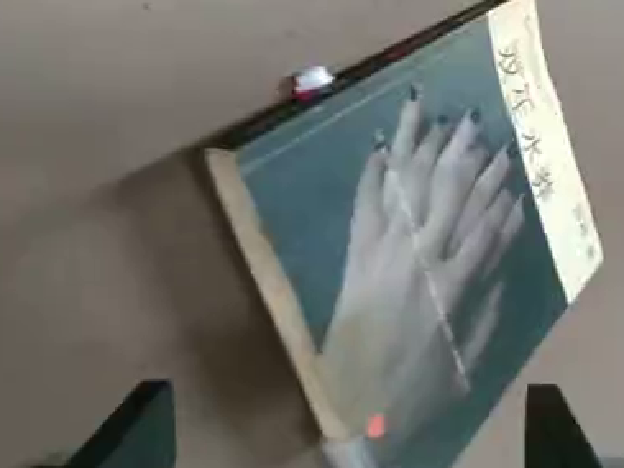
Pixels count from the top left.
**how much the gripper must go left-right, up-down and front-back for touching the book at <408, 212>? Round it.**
1 in to the right, 1 in up, 4 in forward

